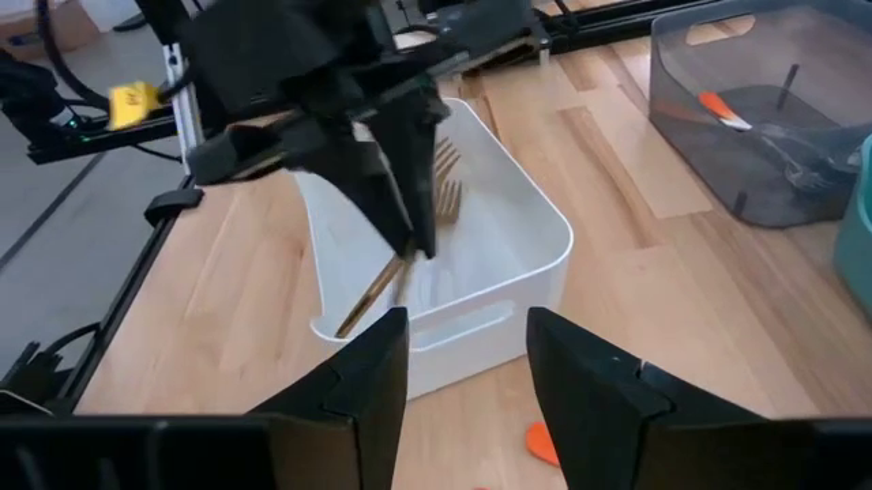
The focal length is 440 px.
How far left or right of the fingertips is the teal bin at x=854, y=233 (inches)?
right: 8.5
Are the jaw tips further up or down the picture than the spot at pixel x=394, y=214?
down
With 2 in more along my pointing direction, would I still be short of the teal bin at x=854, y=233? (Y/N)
Y
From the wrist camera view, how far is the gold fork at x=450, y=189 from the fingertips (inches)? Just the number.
10.8
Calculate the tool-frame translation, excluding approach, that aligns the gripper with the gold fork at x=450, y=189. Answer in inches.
right: 0.1, down: 1.2
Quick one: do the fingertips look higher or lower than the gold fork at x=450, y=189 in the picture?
lower
